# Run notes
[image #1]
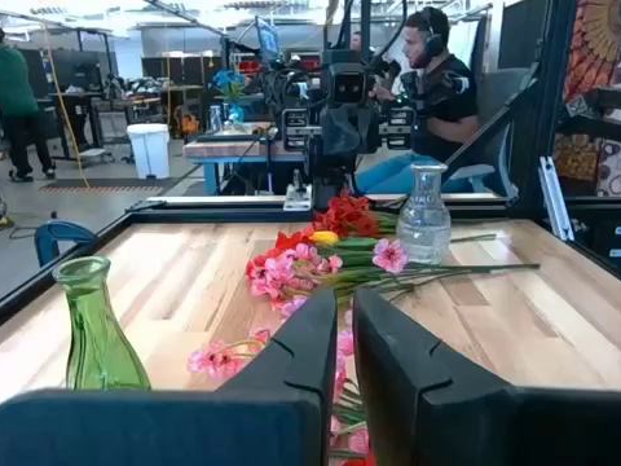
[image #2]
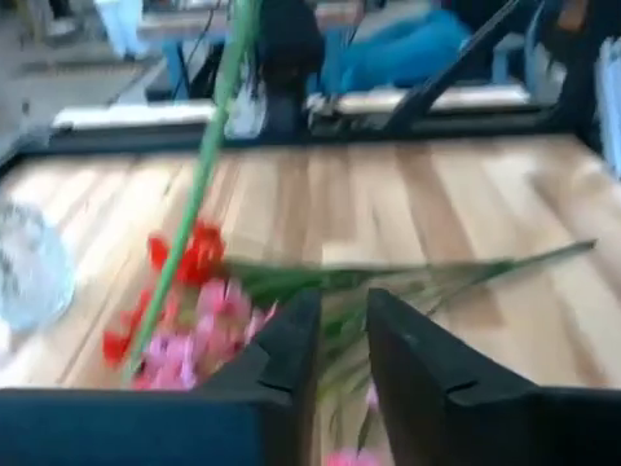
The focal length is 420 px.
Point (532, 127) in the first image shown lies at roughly 69.9 cm from the camera.
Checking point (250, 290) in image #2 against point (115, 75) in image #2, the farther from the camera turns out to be point (115, 75) in image #2.
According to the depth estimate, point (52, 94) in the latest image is 360.4 cm from the camera.
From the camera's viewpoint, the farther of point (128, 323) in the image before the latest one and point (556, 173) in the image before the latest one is point (556, 173) in the image before the latest one.
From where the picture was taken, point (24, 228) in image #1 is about 340.3 cm away.
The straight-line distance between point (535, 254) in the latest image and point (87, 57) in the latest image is 525.7 cm.
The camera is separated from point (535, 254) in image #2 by 35.5 cm.
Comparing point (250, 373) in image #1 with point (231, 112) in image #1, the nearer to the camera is point (250, 373) in image #1.
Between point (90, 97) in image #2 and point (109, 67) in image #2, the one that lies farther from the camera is point (109, 67) in image #2.
